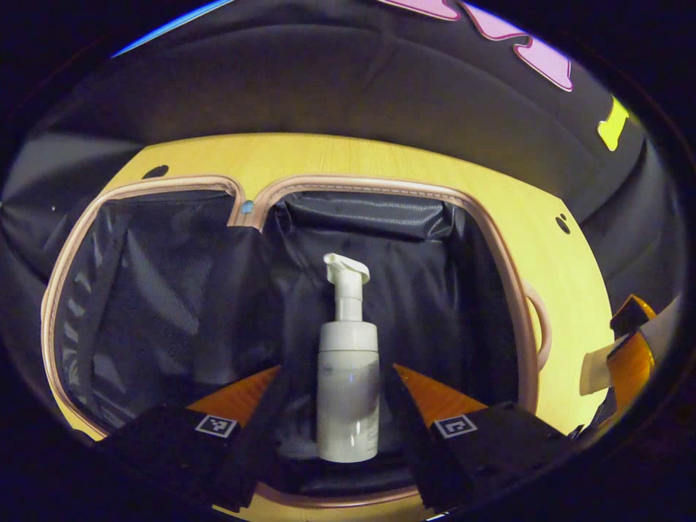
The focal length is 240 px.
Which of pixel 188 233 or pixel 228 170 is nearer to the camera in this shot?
pixel 188 233

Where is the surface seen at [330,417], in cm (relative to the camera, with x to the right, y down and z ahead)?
(-1.1, 11.3, 11.8)

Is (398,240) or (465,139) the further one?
(465,139)

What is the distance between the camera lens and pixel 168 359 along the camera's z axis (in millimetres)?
114

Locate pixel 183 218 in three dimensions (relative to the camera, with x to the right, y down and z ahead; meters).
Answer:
(-0.148, -0.045, 0.172)

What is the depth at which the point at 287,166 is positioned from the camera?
0.32 metres

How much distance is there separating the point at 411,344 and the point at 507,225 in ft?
1.08

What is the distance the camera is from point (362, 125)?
0.34 metres

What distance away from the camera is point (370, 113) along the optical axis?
12.04 inches

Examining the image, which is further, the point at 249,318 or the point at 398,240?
the point at 398,240

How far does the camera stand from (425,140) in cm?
36.5

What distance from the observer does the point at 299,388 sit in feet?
0.51

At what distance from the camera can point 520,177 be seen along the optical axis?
0.42 m

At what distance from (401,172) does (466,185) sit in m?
0.14

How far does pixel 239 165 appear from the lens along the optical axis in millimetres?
303

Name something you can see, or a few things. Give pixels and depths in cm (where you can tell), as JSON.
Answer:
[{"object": "wooden table", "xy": [324, 156], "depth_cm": 34.1}, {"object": "white pump bottle", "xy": [348, 391], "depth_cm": 12.6}, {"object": "tube", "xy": [596, 360]}, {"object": "pink-rimmed suitcase", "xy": [382, 185], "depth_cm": 21.5}]

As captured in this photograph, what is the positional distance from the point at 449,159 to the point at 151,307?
535 mm

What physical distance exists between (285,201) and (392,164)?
9.63 inches
